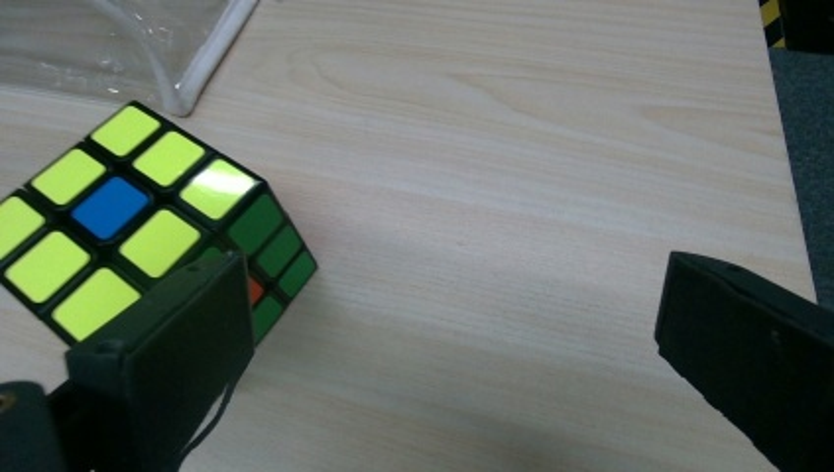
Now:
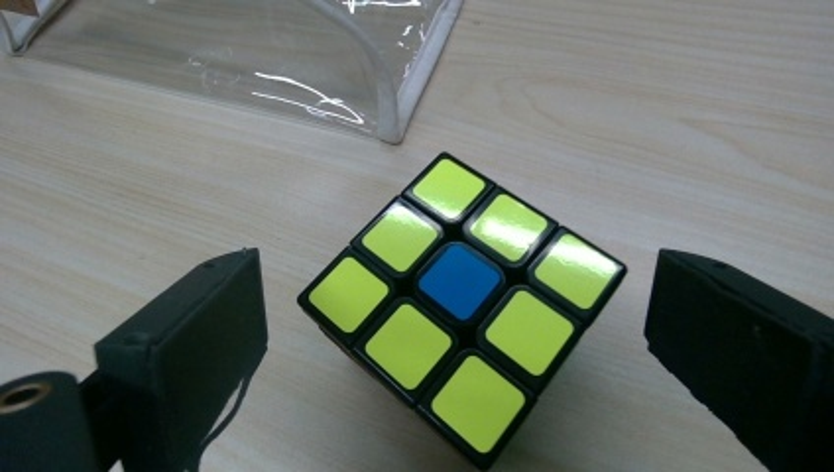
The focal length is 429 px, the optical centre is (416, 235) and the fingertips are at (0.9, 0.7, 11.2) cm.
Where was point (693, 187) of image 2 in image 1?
[449, 132]
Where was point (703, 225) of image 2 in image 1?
[452, 164]
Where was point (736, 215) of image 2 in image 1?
[482, 153]
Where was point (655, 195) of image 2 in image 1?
[415, 142]
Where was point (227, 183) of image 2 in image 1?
[9, 165]
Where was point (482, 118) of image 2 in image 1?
[269, 87]
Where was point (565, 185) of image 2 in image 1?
[335, 140]
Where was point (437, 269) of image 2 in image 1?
[93, 199]
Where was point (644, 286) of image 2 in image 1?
[386, 221]
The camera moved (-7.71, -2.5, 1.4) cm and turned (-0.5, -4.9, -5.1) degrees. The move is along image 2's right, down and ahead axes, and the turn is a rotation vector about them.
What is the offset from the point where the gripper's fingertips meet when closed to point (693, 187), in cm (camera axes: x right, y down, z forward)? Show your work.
Same point in image 1: (449, 132)
Lens distortion: small
With the camera's turn undone = (449, 132) rotated by (0.5, 4.9, 5.1) degrees = (496, 132)
Parallax in x = 496 - 693 = -197 px
Pixels from centre = 496 - 416 = 80 px
Depth = (focal length * move right - pixels from centre * move ahead) / parallax = (429 * (-7.71) - 80 * 1.4) / (-197) = (-3307.59 - 112) / (-197) = -3419.59 / (-197) = 17.4 cm
Right of the camera = (x - centre x) * depth / focal length = (693 - 416) * 17.4 / 429 = 11.2 cm
Down from the camera = (y - centre y) * depth / focal length = (187 - 235) * 17.4 / 429 = -1.9 cm
From the fingertips = (right, down, depth) - fingertips = (11.2, -1.9, 17.4) - (0.9, 0.7, 11.2) = (10.3, -2.6, 6.2) cm
If I closed now, would that point be between the fingertips? no
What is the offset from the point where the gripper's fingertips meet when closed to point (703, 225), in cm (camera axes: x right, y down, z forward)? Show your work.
Same point in image 1: (452, 164)
Lens distortion: small
With the camera's turn undone = (452, 164) rotated by (0.5, 4.9, 5.1) degrees = (496, 164)
Parallax in x = 496 - 703 = -207 px
Pixels from centre = 496 - 416 = 80 px
Depth = (focal length * move right - pixels from centre * move ahead) / parallax = (429 * (-7.71) - 80 * 1.4) / (-207) = (-3307.59 - 112) / (-207) = -3419.59 / (-207) = 16.5 cm
Right of the camera = (x - centre x) * depth / focal length = (703 - 416) * 16.5 / 429 = 11.0 cm
Down from the camera = (y - centre y) * depth / focal length = (225 - 235) * 16.5 / 429 = -0.4 cm
From the fingertips = (right, down, depth) - fingertips = (11.0, -0.4, 16.5) - (0.9, 0.7, 11.2) = (10.1, -1.1, 5.3) cm
If I closed now, would that point be between the fingertips? no
